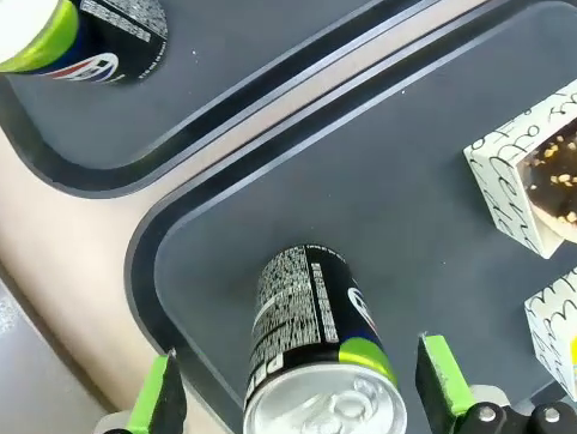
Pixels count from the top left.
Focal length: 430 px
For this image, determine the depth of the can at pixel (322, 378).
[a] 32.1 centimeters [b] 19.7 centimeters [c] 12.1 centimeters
[c] 12.1 centimeters
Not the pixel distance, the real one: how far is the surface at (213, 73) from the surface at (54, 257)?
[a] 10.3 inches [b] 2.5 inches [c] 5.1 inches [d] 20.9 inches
[c] 5.1 inches
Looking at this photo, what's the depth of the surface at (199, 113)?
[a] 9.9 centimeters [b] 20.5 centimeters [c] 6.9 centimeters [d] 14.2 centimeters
[b] 20.5 centimeters
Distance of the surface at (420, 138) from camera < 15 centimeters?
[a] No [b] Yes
[a] No
